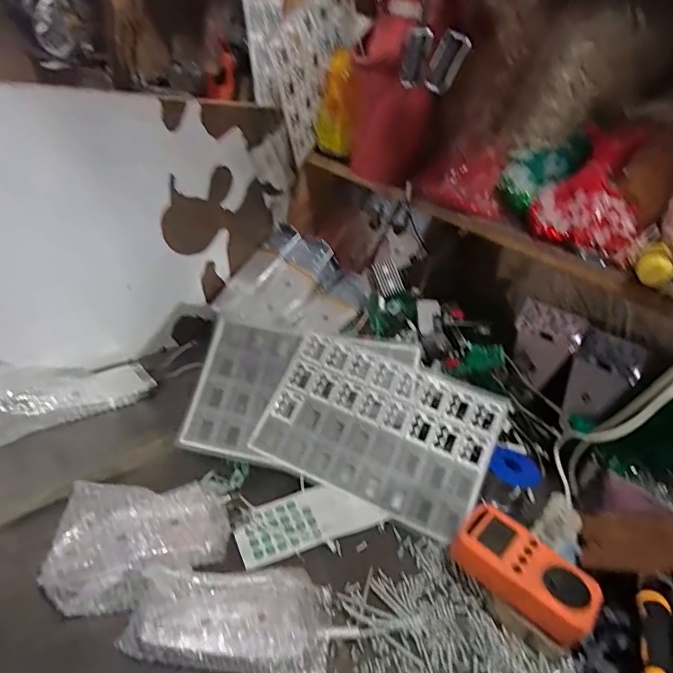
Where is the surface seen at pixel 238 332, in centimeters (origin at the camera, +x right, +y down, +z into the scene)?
(-12.7, -0.6, 60.0)

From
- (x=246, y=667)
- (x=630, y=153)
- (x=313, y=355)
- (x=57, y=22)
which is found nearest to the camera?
(x=246, y=667)

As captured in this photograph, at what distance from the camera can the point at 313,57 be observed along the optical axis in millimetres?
593

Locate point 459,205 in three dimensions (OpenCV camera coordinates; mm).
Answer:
(142, -152, 538)

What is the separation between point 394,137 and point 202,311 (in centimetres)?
38.1

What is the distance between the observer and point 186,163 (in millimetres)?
582

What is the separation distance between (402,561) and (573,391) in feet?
0.98

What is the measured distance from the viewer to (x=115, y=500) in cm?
43.4

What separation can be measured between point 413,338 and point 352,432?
5.97 inches

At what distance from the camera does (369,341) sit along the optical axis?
1.940 feet

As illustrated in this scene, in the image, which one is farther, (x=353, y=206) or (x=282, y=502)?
(x=353, y=206)

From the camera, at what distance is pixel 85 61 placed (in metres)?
1.20

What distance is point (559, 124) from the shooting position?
1.700ft

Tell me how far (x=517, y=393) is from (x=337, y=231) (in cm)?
37.1

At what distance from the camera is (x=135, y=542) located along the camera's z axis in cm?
41.2

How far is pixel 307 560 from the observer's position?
467mm

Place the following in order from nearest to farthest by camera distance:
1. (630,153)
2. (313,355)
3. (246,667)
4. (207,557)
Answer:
1. (246,667)
2. (207,557)
3. (630,153)
4. (313,355)

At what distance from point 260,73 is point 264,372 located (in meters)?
0.41

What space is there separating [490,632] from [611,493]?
215 mm

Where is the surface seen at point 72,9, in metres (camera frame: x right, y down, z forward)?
(-0.681, -0.844, 1.200)

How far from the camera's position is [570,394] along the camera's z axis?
1.911 ft

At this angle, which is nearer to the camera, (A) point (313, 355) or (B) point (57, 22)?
(A) point (313, 355)

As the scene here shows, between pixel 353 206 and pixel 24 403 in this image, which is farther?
pixel 353 206
